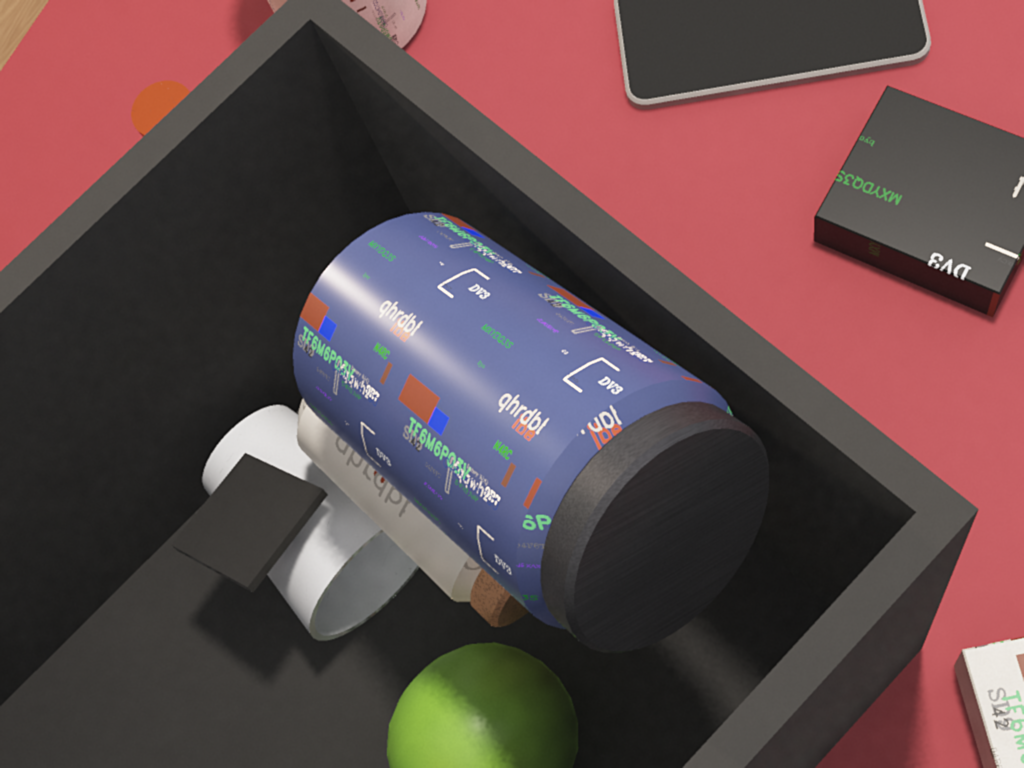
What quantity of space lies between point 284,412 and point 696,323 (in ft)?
0.840

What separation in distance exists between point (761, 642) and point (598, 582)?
24.5 centimetres

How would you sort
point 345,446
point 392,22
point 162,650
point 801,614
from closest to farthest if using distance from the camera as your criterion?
point 345,446
point 801,614
point 162,650
point 392,22

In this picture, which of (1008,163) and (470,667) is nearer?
(470,667)

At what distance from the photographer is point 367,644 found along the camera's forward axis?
0.691 metres

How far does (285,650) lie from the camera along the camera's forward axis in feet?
2.287

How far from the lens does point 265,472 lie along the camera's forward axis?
64.6cm

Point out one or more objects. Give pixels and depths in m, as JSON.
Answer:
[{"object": "tile", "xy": [249, 521], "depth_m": 0.632}, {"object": "box", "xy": [931, 201], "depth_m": 0.693}]

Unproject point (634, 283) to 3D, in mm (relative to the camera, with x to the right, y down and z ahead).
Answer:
(40, -32, 494)

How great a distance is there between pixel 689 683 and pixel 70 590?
280 mm

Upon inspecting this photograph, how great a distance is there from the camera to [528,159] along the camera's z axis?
515mm

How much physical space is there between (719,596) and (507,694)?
12.1cm

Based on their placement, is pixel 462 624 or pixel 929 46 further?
pixel 929 46

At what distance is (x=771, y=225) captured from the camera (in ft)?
2.401

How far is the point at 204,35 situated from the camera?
828 mm

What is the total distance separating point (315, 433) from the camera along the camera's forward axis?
0.601m

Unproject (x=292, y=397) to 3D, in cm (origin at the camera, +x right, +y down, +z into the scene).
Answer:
(-10.4, 0.6, 72.5)

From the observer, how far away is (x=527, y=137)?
772mm
